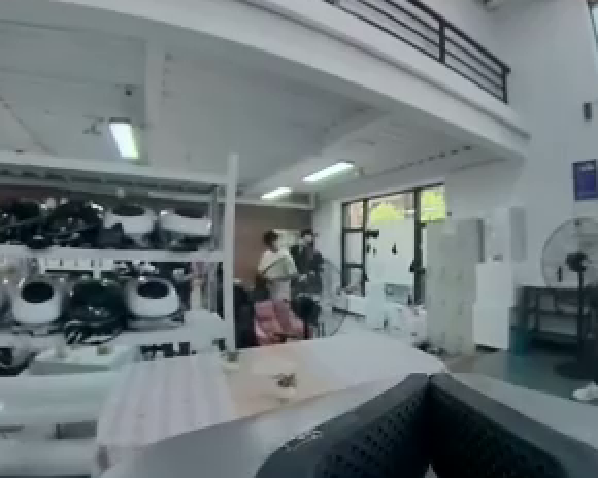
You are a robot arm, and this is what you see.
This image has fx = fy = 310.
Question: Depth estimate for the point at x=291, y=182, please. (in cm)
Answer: 541.8 cm

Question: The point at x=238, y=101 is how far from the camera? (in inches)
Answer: 127.5 in

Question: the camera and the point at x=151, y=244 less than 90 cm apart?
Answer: No

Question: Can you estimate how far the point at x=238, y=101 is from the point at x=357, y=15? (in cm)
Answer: 147.6 cm

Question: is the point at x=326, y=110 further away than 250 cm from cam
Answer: Yes

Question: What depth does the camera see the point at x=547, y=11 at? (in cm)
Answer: 272.5 cm

